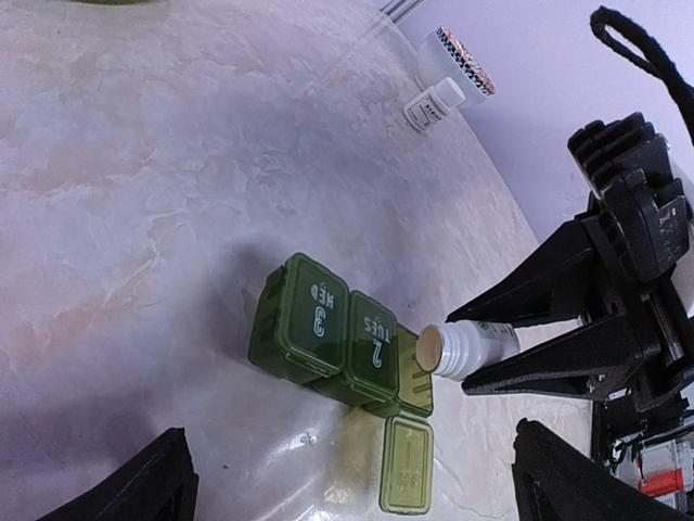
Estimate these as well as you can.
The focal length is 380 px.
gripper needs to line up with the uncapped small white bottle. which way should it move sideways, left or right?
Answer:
right
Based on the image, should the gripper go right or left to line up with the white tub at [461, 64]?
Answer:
right
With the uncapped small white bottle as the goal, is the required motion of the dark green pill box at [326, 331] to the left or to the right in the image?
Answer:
right
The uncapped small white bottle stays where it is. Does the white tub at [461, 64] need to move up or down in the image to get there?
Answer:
down
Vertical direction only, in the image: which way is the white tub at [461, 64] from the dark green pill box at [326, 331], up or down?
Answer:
up
